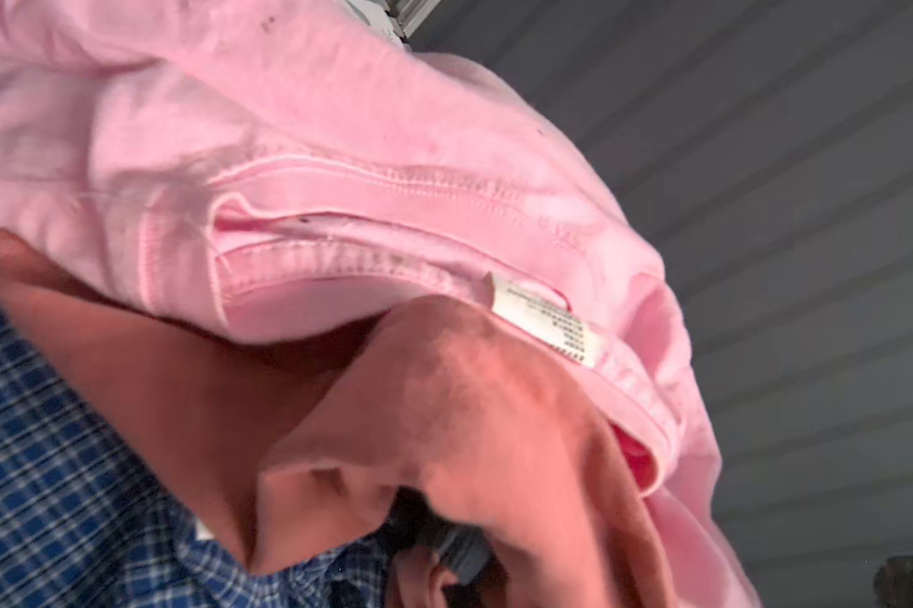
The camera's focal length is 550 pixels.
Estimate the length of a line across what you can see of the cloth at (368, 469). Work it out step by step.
True span: about 7.8 cm
Edge pixels: (238, 558), (542, 350)
Apparent span = sqrt((542 - 238)^2 + (558 - 350)^2) = 368 px
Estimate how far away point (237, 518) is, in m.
0.117
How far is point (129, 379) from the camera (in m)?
0.116
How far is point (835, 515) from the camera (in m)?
0.525
